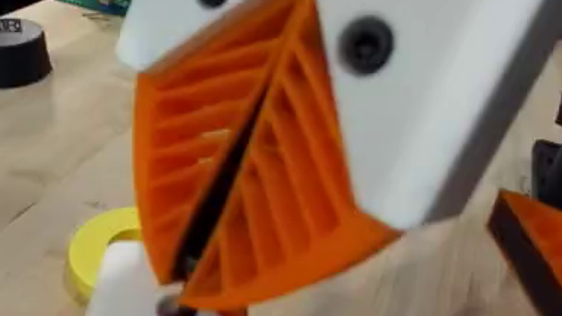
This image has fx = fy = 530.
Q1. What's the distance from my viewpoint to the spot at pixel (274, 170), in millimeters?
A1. Roughly 136 mm.

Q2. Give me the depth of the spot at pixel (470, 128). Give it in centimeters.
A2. Roughly 10.4 cm.

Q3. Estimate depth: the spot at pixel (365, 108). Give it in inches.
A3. Roughly 4.5 in.

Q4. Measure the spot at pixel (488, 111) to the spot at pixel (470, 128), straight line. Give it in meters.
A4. Roughly 0.005 m.

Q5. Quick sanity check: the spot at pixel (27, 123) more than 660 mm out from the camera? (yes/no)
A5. No.

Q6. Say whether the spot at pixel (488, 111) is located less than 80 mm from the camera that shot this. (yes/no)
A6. No.

